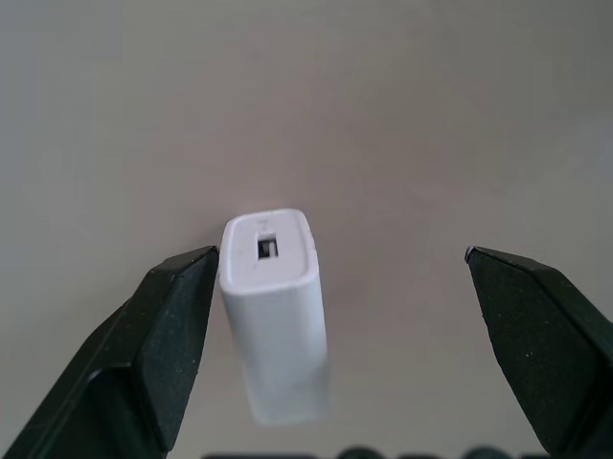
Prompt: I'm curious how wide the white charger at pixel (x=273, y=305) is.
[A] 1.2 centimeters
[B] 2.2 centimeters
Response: B

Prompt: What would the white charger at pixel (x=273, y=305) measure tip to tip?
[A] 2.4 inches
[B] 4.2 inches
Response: A

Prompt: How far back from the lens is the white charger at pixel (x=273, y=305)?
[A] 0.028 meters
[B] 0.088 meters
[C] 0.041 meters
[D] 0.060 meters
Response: B

